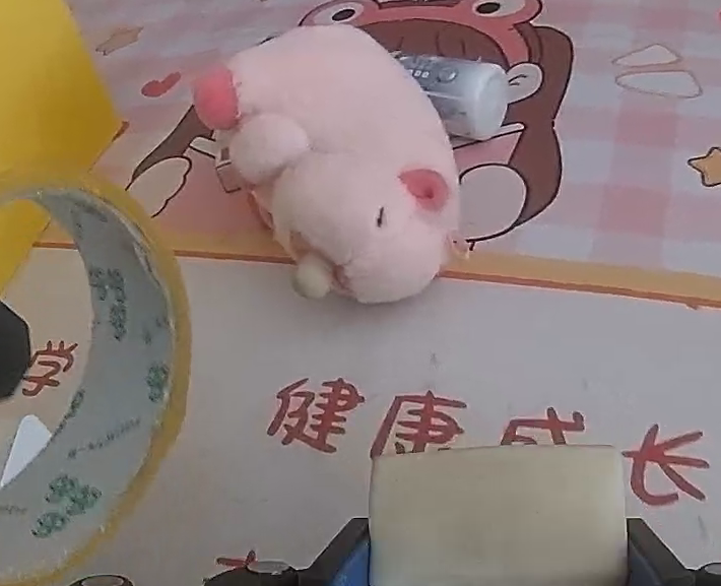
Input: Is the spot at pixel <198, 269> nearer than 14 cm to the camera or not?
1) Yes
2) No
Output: 2
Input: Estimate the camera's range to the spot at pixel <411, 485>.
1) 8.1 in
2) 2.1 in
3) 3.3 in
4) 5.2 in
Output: 4
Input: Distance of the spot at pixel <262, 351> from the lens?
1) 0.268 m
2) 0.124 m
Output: 1
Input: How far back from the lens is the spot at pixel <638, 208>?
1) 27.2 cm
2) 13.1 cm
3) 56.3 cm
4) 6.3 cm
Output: 1
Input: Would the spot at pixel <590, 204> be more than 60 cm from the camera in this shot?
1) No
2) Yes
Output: 1
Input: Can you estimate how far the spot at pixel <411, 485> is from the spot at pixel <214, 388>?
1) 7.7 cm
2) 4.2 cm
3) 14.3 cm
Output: 3
